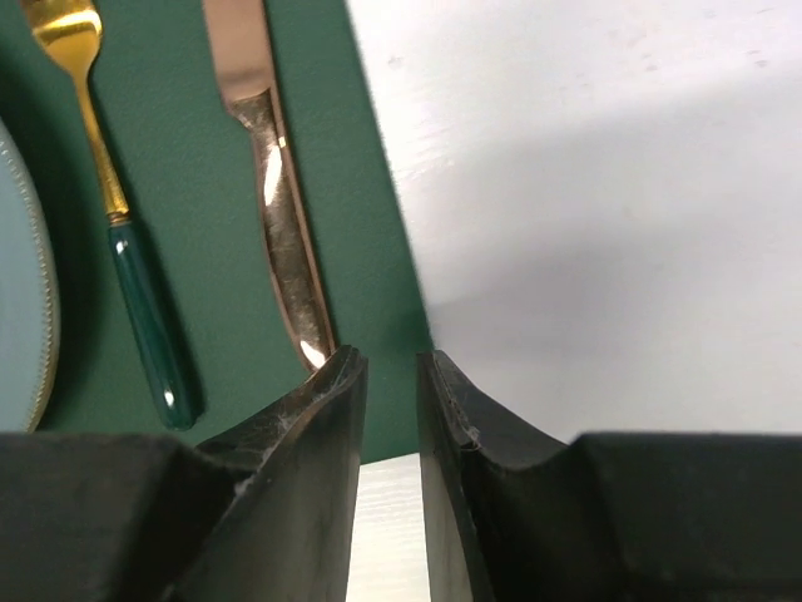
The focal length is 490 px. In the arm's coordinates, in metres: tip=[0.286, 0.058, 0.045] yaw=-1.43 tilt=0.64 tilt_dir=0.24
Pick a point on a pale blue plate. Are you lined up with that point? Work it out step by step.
Pale blue plate: pixel (29, 297)
Going straight down, the gripper lands at: (398, 324)
Error right in the picture ≈ -0.130 m
Error up in the picture ≈ 0.012 m
Picture right, in the arm's axes = (cos(yaw), sin(yaw)) = (cos(-1.43), sin(-1.43)) = (0.140, -0.990)
Picture up, in the arm's axes = (-sin(yaw), cos(yaw)) = (0.990, 0.140)
Move = error right · picture right + error up · picture up = -0.130 · (0.140, -0.990) + 0.012 · (0.990, 0.140) = (-0.006, 0.130) m
Target = tip + move = (0.286, 0.058) + (-0.006, 0.130) = (0.280, 0.188) m
Distance to move = √((-0.006)² + 0.130²) = 0.130 m
Lined up (within 0.02 m)? 0.130 ≥ 0.02, so no
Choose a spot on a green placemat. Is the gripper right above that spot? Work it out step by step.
Green placemat: pixel (184, 162)
Going straight down, the gripper lands at: (398, 324)
Error right in the picture ≈ -0.076 m
Error up in the picture ≈ 0.059 m
Picture right, in the arm's axes = (cos(yaw), sin(yaw)) = (cos(-1.43), sin(-1.43)) = (0.140, -0.990)
Picture up, in the arm's axes = (-sin(yaw), cos(yaw)) = (0.990, 0.140)
Move = error right · picture right + error up · picture up = -0.076 · (0.140, -0.990) + 0.059 · (0.990, 0.140) = (0.048, 0.084) m
Target = tip + move = (0.286, 0.058) + (0.048, 0.084) = (0.334, 0.142) m
Distance to move = √(0.048² + 0.084²) = 0.097 m
Lined up (within 0.02 m)? 0.097 ≥ 0.02, so no
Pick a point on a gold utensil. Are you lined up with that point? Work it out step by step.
Gold utensil: pixel (234, 21)
Going straight down, the gripper lands at: (398, 324)
Error right in the picture ≈ -0.053 m
Error up in the picture ≈ 0.103 m
Picture right, in the arm's axes = (cos(yaw), sin(yaw)) = (cos(-1.43), sin(-1.43)) = (0.140, -0.990)
Picture up, in the arm's axes = (-sin(yaw), cos(yaw)) = (0.990, 0.140)
Move = error right · picture right + error up · picture up = -0.053 · (0.140, -0.990) + 0.103 · (0.990, 0.140) = (0.095, 0.067) m
Target = tip + move = (0.286, 0.058) + (0.095, 0.067) = (0.381, 0.125) m
Distance to move = √(0.095² + 0.067²) = 0.116 m
Lined up (within 0.02 m)? 0.116 ≥ 0.02, so no
